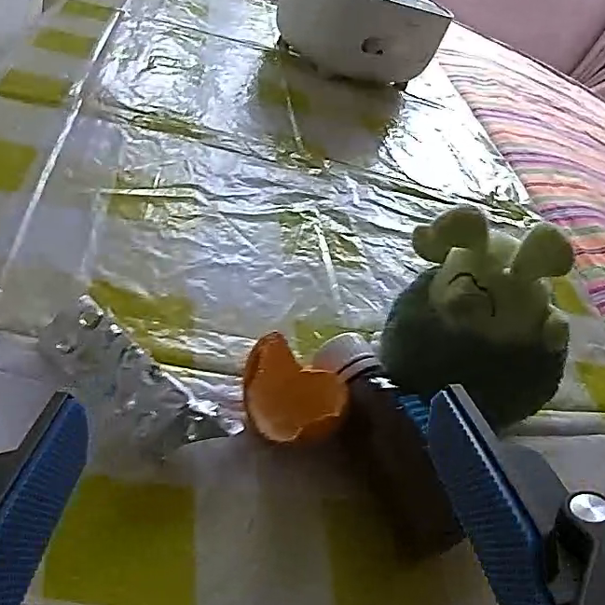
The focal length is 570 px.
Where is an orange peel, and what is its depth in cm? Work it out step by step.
Position in the image: (292, 392)
Endpoints: (243, 367), (338, 428)
Span in the image = √((338 - 243)² + (428 - 367)²) = 113 px
Real span ≈ 4.8 cm
Depth = focal length × real span / span in the image = 570 × 4.8 / 113 = 24.2 cm
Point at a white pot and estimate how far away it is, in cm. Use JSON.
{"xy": [362, 23], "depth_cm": 59.5}
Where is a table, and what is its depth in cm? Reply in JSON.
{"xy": [129, 556], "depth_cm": 18.6}
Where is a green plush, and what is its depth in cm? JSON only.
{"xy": [483, 323], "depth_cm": 24.9}
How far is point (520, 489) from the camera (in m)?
0.083
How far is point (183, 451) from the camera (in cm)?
23.0
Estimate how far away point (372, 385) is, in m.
0.247
